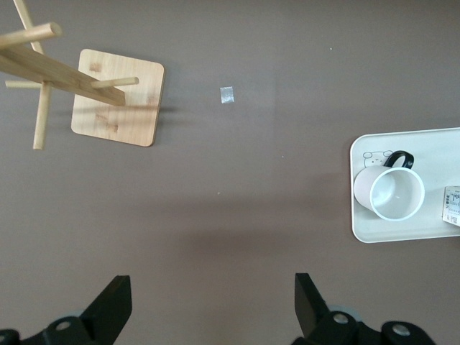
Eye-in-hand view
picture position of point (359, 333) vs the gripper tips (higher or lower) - Lower
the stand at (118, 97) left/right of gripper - Left
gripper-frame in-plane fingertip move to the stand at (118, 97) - 7.8 inches left / 6.8 inches up
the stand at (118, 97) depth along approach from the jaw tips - 13.9 inches
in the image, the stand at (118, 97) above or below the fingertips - Above
